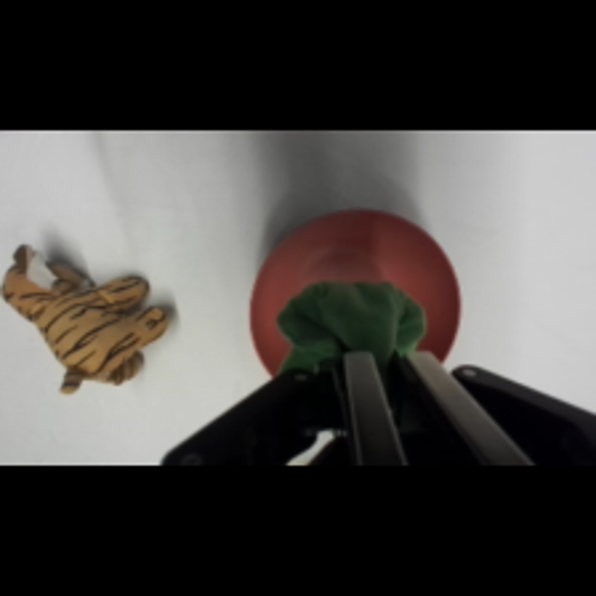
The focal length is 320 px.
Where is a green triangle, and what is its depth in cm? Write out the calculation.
Location: (349, 323)
Opposite edges: (278, 327), (424, 327)
Apparent size = 424 - 278 = 146 px
Actual size ≈ 6.8 cm
Distance = focal length · actual size / apparent size = 320 · 6.8 / 146 = 14.9 cm
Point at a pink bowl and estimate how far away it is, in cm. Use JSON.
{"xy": [429, 283], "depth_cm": 28.7}
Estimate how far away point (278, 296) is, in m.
0.30
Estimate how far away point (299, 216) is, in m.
0.30
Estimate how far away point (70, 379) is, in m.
0.25
